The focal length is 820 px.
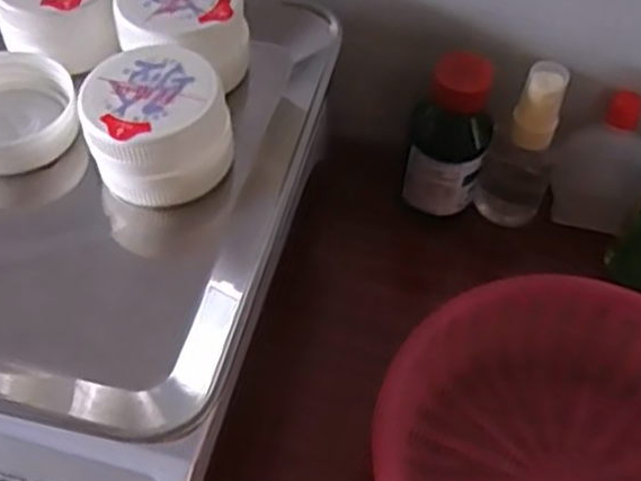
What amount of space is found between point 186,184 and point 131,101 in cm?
4.0

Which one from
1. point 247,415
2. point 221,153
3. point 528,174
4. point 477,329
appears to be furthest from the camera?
point 247,415

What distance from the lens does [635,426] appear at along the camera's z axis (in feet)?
1.302

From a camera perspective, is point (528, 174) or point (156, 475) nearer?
point (156, 475)

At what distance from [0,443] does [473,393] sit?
0.215m

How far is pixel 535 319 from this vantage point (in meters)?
0.401

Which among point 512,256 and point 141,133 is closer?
point 141,133

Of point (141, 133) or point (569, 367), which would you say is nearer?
point (141, 133)

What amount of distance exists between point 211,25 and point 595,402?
25.3cm

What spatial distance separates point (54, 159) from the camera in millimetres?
353

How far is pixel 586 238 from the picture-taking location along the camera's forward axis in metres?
0.464

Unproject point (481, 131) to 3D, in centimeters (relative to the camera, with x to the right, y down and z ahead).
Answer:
(8.4, -5.7, 42.3)

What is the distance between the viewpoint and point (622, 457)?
1.268 ft

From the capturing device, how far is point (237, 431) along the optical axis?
1.610ft

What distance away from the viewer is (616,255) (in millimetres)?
438

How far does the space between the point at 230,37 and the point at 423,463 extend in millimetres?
213

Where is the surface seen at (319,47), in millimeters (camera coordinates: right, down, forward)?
(-1, -94, 395)

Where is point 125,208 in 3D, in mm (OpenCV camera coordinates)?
(-83, -14, 347)

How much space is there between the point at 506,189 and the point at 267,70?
15.1 cm

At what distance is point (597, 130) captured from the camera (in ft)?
1.448

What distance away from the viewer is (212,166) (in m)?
0.338

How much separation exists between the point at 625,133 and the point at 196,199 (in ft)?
0.770

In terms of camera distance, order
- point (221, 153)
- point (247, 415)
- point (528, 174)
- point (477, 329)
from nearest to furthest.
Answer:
1. point (221, 153)
2. point (477, 329)
3. point (528, 174)
4. point (247, 415)
